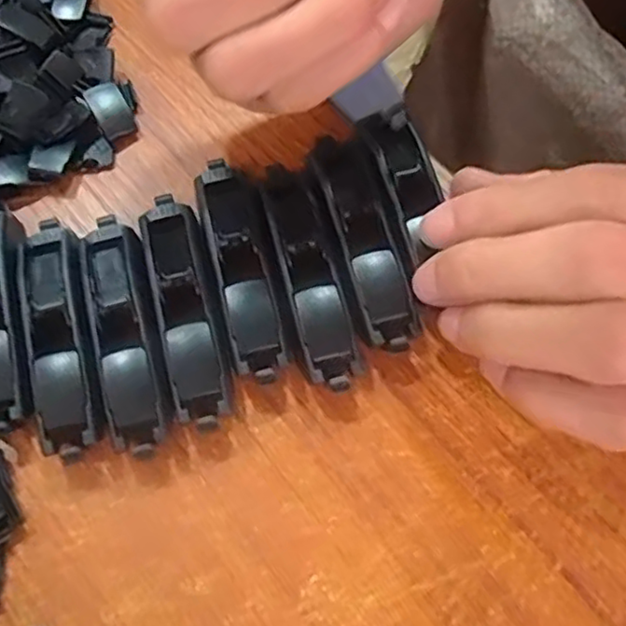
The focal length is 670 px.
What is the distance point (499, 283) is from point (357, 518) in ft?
0.244

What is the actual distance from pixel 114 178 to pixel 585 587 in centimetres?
18.0

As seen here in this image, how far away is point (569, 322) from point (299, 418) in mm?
79

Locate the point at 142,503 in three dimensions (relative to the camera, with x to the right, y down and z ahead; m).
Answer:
(-0.047, 0.052, 0.181)

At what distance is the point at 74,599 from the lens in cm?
17.2

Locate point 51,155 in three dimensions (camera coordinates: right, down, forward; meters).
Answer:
(-0.086, -0.052, 0.209)

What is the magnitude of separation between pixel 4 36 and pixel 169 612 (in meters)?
0.192

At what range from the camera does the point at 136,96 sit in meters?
0.227

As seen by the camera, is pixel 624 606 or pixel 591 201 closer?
pixel 591 201

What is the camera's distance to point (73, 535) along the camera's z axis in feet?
0.580

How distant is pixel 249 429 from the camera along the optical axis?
189 millimetres

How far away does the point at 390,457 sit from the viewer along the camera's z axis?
0.188 metres

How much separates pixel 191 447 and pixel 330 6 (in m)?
0.120

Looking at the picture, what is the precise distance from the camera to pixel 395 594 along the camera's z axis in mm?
176

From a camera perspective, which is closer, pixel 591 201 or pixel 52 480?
pixel 591 201

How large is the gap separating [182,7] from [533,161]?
0.272 metres

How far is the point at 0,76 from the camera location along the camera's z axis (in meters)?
0.214

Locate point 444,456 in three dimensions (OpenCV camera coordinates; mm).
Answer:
(35, 39, 190)

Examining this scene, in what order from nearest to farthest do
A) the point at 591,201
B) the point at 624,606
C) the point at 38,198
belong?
the point at 591,201 < the point at 624,606 < the point at 38,198

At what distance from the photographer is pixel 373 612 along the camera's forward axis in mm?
175

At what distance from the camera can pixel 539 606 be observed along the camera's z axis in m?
0.177

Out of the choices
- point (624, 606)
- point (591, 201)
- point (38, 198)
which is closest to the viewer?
point (591, 201)
